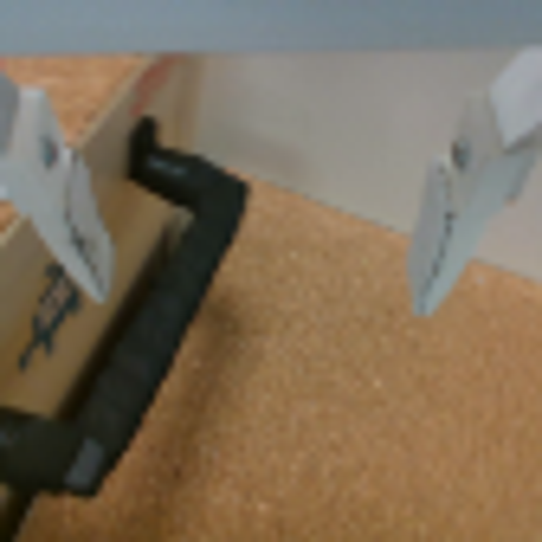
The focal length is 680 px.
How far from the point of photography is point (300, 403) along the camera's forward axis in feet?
1.617

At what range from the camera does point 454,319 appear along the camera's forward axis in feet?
1.820

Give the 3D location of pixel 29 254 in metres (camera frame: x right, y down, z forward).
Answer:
(-0.116, -0.008, 0.318)

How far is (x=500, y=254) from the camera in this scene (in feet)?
1.921

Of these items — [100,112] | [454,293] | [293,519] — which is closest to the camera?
[100,112]

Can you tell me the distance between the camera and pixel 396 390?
1.671ft

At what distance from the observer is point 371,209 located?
605 mm

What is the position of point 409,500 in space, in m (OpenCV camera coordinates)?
(0.089, 0.155, 0.462)

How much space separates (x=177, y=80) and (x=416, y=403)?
0.285m

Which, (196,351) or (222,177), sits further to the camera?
(196,351)

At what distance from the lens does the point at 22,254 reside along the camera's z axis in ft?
1.020

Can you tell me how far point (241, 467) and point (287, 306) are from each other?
13.7cm

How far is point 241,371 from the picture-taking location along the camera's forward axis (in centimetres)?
50.2

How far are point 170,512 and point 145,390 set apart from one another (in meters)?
0.148

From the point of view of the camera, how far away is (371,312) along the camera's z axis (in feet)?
1.798

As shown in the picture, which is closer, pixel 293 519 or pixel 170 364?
pixel 170 364

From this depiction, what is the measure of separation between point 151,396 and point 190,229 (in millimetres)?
98

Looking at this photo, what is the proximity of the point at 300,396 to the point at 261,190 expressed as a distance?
0.204 meters

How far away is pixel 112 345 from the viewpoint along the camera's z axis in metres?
0.551

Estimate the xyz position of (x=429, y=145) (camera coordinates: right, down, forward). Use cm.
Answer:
(12.0, -10.1, 54.2)

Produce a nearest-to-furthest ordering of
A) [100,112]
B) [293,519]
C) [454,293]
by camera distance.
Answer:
1. [100,112]
2. [293,519]
3. [454,293]

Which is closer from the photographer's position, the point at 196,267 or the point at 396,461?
the point at 196,267

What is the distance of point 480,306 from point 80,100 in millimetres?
368
